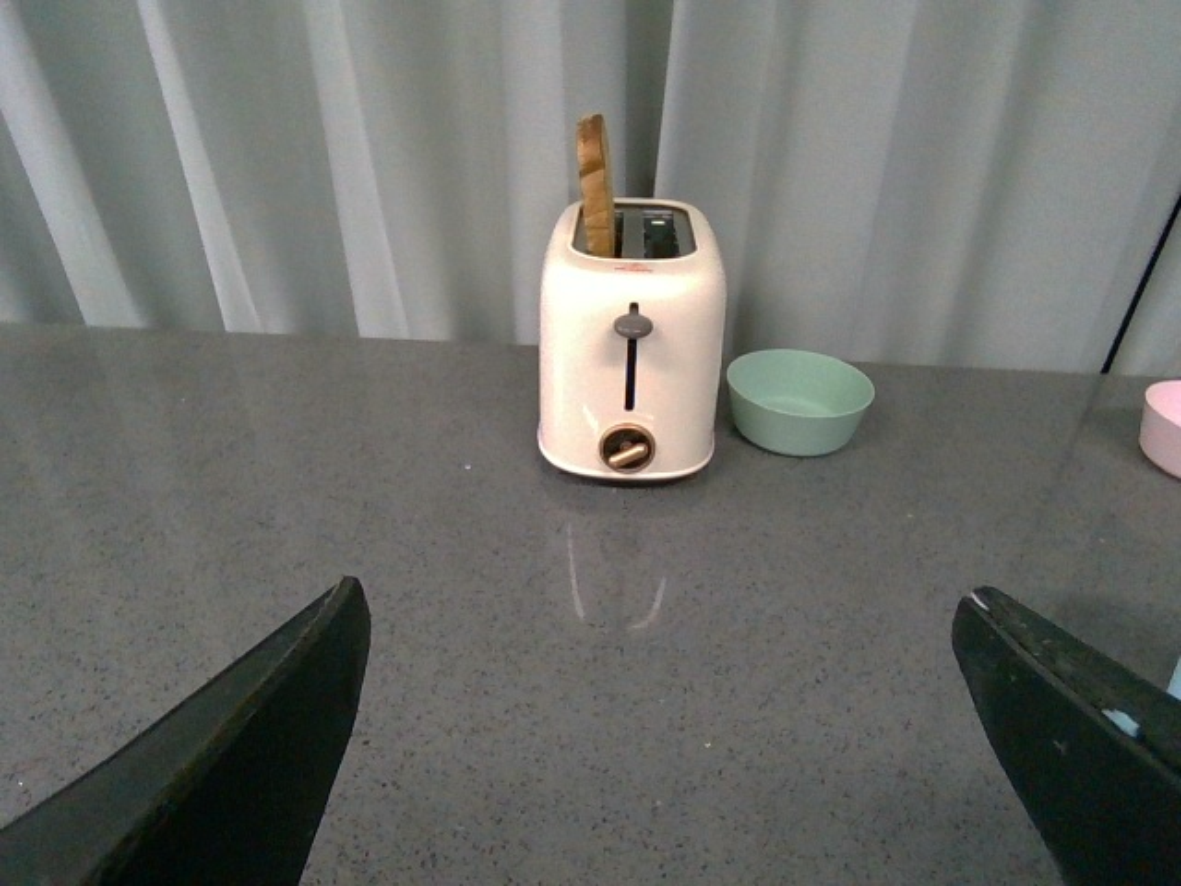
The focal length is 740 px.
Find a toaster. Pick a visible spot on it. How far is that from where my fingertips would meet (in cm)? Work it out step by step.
Where the fingertips would meet: at (654, 608), depth ≈ 10.2 cm
Toaster: at (633, 323), depth ≈ 45.9 cm
Forward = object depth − fingertip depth = 45.9 − 10.2 = 35.7 cm
Right of the fingertips ≈ 1.8 cm
Down from the fingertips ≈ -10.2 cm
Distance = √(forward² + right² + down²) = √(35.7² + 1.8² + (-10.2)²) = 37.2 cm
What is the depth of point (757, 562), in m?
0.484
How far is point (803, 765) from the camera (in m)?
0.353
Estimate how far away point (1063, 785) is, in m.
0.080
